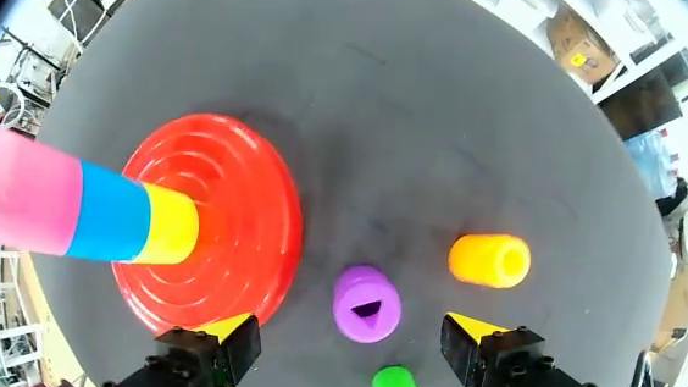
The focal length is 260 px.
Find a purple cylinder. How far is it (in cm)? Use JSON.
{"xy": [366, 302], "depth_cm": 11.5}
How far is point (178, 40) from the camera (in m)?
0.170
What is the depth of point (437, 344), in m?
0.167
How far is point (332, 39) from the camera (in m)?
0.177
